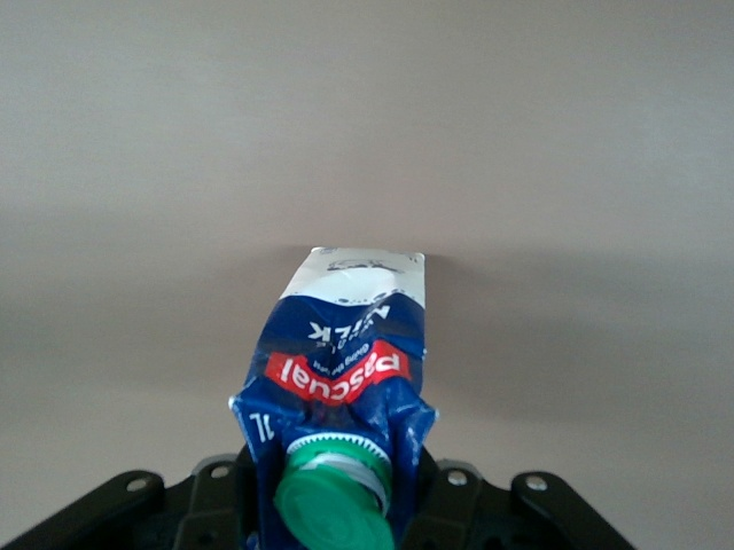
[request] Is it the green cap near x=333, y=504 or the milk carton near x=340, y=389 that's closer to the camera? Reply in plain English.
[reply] The green cap is closest.
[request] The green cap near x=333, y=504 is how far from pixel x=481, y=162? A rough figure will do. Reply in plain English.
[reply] My estimate is 10 inches.
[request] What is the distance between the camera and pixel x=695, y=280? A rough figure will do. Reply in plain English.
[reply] Its depth is about 13 inches.
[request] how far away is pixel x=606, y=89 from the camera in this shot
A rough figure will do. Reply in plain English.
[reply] Pixel x=606, y=89 sits about 12 inches away.
